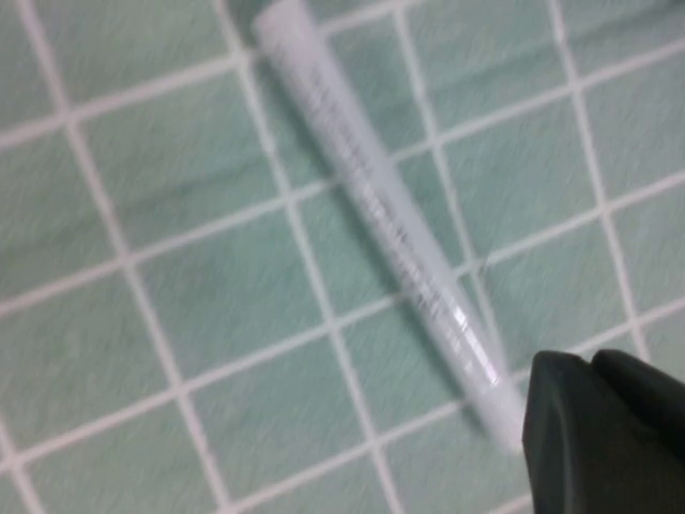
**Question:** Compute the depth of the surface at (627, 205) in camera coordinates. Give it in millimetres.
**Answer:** 206 millimetres, roughly.

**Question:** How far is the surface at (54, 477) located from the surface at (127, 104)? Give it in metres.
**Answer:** Best guess: 0.101 metres.

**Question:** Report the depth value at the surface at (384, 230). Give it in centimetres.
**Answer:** Depth: 19.0 centimetres.

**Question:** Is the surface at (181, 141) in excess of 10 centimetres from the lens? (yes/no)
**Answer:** yes

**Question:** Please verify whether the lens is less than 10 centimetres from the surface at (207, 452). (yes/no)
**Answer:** no

